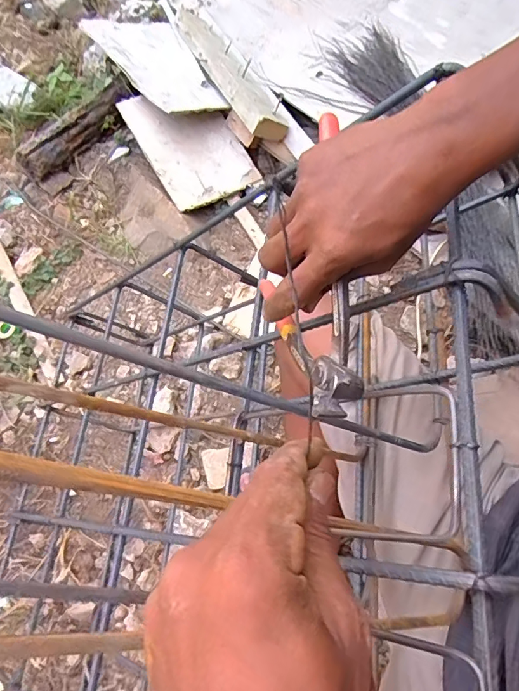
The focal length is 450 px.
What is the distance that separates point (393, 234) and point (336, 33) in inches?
46.37

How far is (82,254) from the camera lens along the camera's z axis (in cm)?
112.9

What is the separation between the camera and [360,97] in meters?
1.068

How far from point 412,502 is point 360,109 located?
92.9 centimetres

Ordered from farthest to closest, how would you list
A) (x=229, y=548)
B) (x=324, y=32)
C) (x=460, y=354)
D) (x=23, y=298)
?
(x=324, y=32) > (x=23, y=298) > (x=460, y=354) > (x=229, y=548)

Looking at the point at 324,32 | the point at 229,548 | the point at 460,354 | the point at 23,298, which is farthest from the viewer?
the point at 324,32

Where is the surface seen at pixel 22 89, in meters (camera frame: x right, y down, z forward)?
(-0.659, -0.712, 1.252)

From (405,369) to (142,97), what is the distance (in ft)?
3.221

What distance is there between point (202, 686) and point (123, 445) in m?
0.851

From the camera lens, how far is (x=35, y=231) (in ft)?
3.763

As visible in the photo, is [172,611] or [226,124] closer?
[172,611]

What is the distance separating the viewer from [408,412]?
0.530m

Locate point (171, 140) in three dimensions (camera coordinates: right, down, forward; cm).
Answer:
(-22.1, -51.6, 113.2)

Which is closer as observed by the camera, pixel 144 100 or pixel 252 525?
pixel 252 525

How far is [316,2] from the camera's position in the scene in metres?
1.253

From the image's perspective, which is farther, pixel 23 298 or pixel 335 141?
pixel 23 298

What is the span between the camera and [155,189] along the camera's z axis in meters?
1.090

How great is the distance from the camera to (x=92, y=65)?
1.363m

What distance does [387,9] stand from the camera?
1.168 m

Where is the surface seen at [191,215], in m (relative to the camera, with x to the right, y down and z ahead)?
(-0.164, -0.317, 1.095)

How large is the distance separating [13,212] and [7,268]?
178mm

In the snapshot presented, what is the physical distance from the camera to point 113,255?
1.146m

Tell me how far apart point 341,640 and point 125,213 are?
3.786ft
